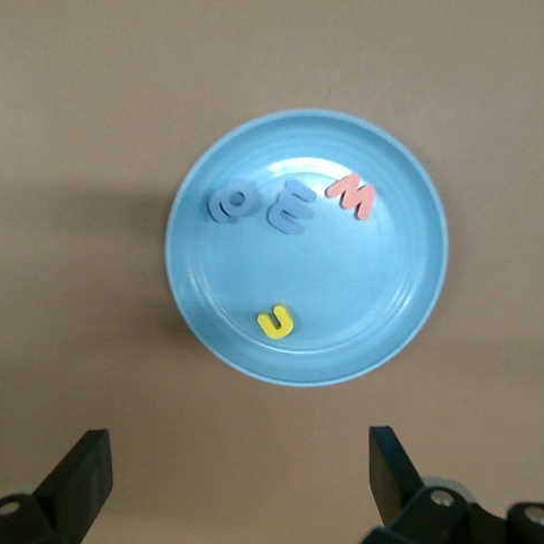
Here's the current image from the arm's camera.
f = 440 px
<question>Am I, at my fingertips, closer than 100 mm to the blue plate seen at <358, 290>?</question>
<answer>No.</answer>
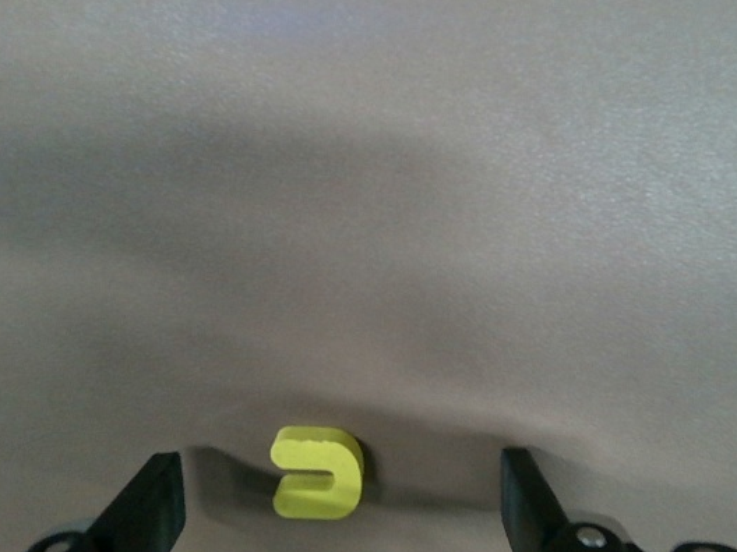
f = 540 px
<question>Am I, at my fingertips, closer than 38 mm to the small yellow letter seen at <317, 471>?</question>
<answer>Yes.</answer>
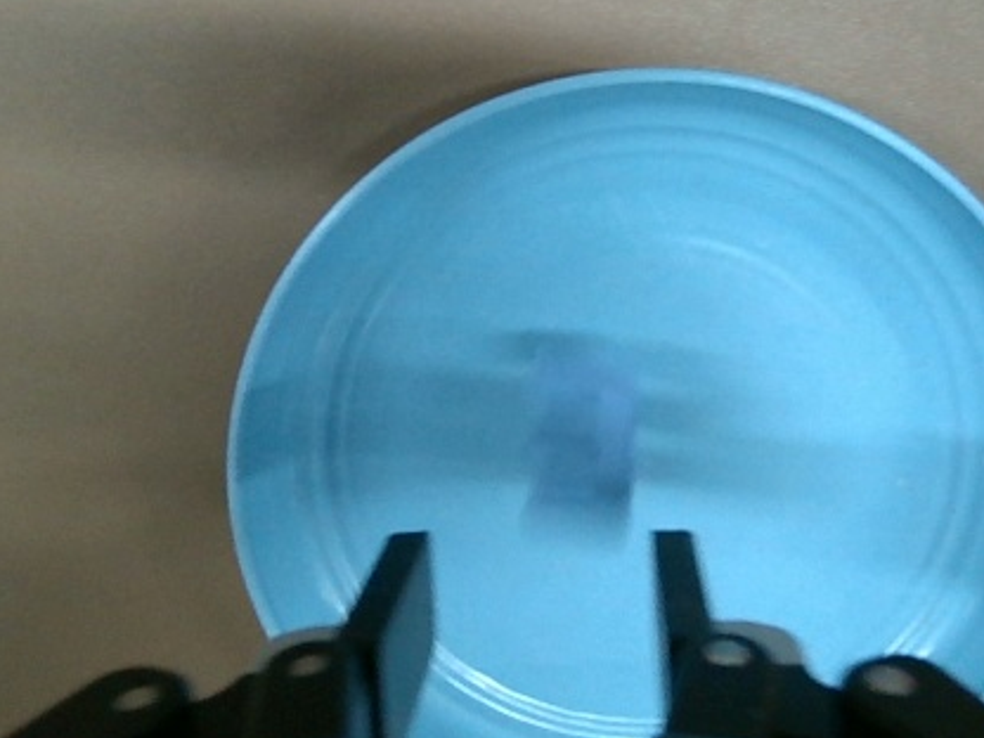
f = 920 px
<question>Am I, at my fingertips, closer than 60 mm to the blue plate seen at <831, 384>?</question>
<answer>No.</answer>
